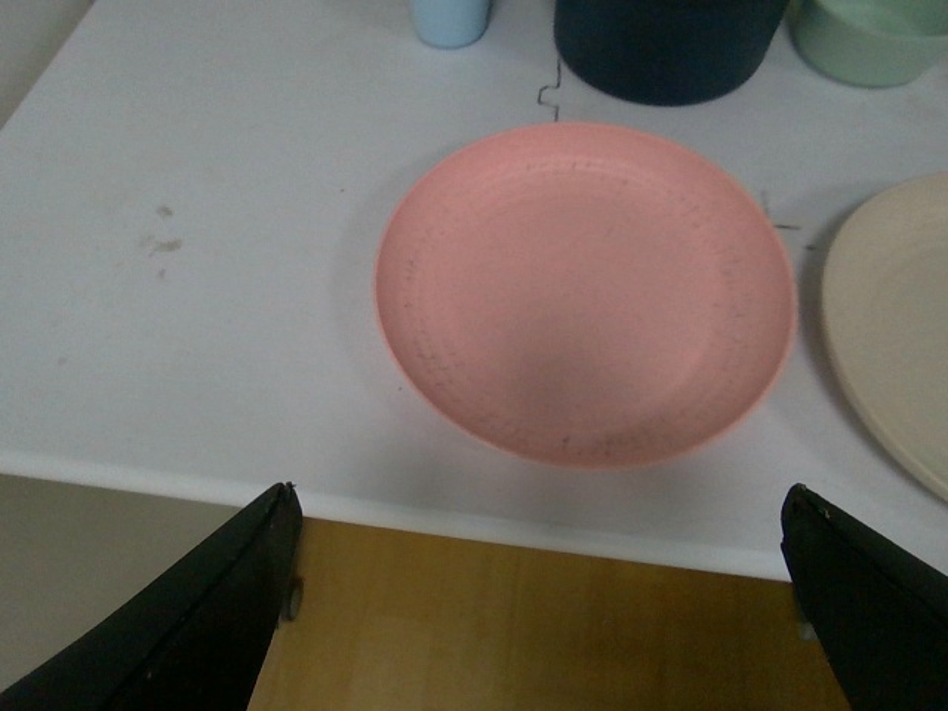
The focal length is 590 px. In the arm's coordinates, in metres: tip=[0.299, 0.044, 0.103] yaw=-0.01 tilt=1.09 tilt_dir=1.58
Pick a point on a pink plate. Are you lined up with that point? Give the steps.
Pink plate: pixel (585, 289)
Where the gripper would land if lowered straight down: (497, 640)
Offset right in the image ≈ 0.053 m
Offset up in the image ≈ 0.186 m
Image right, in the arm's axes = (cos(yaw), sin(yaw)) = (cos(-0.01), sin(-0.01)) = (1.000, -0.010)
Image up, in the arm's axes = (-sin(yaw), cos(yaw)) = (0.010, 1.000)
Move = offset right × image right + offset up × image up = 0.053 × (1.000, -0.010) + 0.186 × (0.010, 1.000) = (0.055, 0.185) m
New position = tip + move = (0.299, 0.044) + (0.055, 0.185) = (0.354, 0.229) m
Length of the move = √(0.055² + 0.185²) = 0.193 m
Lined up (within 0.02 m)? 0.193 ≥ 0.02, so no
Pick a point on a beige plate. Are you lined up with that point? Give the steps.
Beige plate: pixel (904, 341)
Where the gripper would land if lowered straight down: (497, 640)
Offset right in the image ≈ 0.221 m
Offset up in the image ≈ 0.145 m
Image right, in the arm's axes = (cos(yaw), sin(yaw)) = (cos(-0.01), sin(-0.01)) = (1.000, -0.010)
Image up, in the arm's axes = (-sin(yaw), cos(yaw)) = (0.010, 1.000)
Move = offset right × image right + offset up × image up = 0.221 × (1.000, -0.010) + 0.145 × (0.010, 1.000) = (0.222, 0.143) m
New position = tip + move = (0.299, 0.044) + (0.222, 0.143) = (0.521, 0.187) m
Length of the move = √(0.222² + 0.143²) = 0.264 m
Lined up (within 0.02 m)? 0.264 ≥ 0.02, so no
